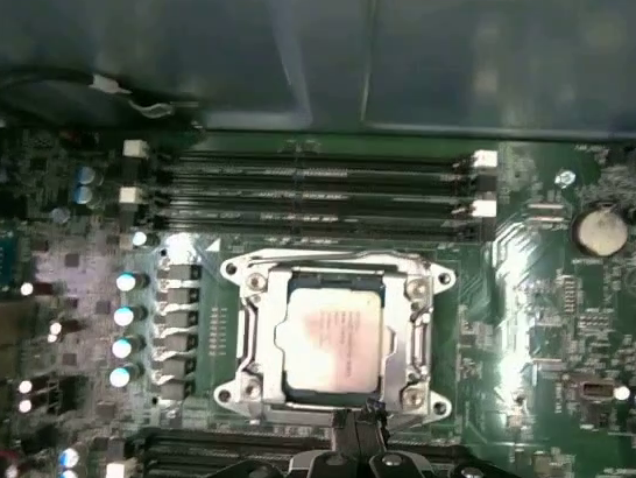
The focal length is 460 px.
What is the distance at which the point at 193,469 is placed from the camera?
202 millimetres

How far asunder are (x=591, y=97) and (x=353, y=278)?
11.4 cm

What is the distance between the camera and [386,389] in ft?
0.640

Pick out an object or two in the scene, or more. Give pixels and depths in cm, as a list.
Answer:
- green motherboard (539,310): 20.1 cm
- cpu (331,342): 19.8 cm
- round coin battery (596,231): 19.7 cm

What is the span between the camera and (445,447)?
0.641ft

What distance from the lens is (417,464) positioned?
10.8 cm

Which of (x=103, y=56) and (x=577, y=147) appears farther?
(x=577, y=147)

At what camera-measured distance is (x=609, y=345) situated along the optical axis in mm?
198

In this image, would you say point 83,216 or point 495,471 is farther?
point 83,216

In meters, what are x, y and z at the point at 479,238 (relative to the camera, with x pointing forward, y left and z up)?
(0.191, -0.067, 0.000)

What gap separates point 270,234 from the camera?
21.1cm

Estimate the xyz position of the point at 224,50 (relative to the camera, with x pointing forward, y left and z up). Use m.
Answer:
(0.147, 0.030, 0.059)

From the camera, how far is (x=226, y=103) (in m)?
0.192

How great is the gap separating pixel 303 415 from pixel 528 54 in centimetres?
16.3

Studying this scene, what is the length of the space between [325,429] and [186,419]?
0.206 ft

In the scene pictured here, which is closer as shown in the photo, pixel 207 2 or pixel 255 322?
pixel 207 2

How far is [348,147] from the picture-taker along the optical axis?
21.1cm

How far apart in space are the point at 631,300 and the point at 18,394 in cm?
28.1
